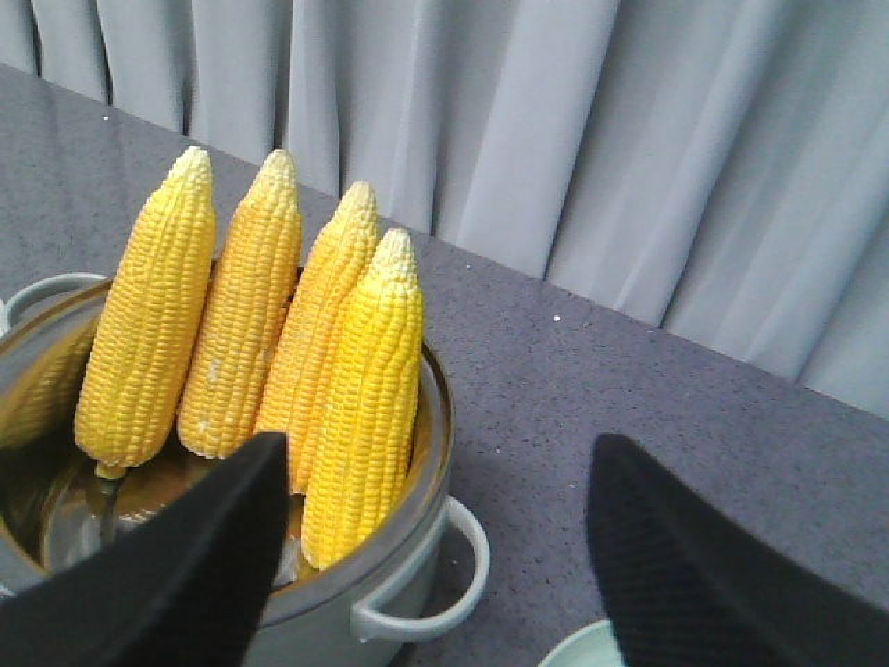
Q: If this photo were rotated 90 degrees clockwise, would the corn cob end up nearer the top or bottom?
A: Top.
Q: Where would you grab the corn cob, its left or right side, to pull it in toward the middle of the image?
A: Right.
